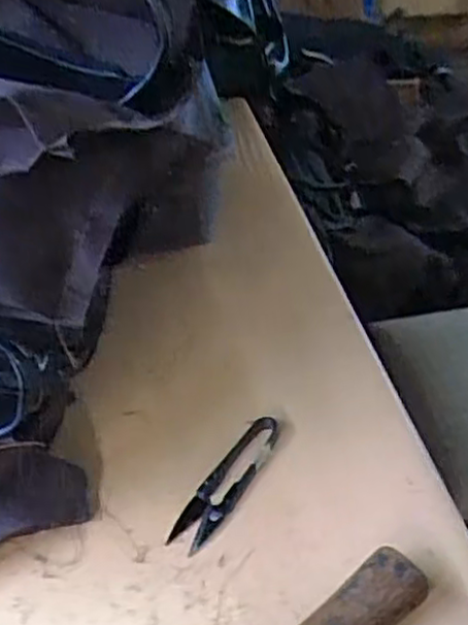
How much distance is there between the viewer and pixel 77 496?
1.362 ft

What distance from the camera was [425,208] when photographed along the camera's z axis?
110.8 centimetres

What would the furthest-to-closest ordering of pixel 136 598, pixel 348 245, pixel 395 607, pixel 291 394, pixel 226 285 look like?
pixel 348 245 → pixel 226 285 → pixel 291 394 → pixel 136 598 → pixel 395 607

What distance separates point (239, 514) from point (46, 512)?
10.5cm

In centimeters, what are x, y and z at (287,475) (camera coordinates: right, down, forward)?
(3.1, 9.6, 42.5)

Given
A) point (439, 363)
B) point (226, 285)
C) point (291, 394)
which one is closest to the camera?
point (291, 394)

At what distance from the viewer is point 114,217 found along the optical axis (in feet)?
1.245

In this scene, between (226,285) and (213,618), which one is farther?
(226,285)

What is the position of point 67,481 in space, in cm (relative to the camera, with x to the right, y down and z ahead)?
(-9.4, 9.6, 41.8)

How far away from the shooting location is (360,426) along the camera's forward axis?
459 millimetres

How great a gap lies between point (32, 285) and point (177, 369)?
0.538 ft

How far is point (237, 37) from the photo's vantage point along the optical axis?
0.743 meters

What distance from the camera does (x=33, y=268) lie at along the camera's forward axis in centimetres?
36.6

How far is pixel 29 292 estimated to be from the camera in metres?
0.359

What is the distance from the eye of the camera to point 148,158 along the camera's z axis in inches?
15.25

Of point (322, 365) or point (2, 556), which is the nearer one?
point (2, 556)

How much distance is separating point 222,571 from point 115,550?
59 mm

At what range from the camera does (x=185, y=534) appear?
1.316ft

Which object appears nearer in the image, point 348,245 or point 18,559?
point 18,559

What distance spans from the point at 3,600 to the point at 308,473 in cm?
17.8

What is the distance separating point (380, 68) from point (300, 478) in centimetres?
169.8

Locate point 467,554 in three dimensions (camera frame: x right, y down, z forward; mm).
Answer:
(125, 129, 377)

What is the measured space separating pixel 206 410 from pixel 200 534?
3.87 inches
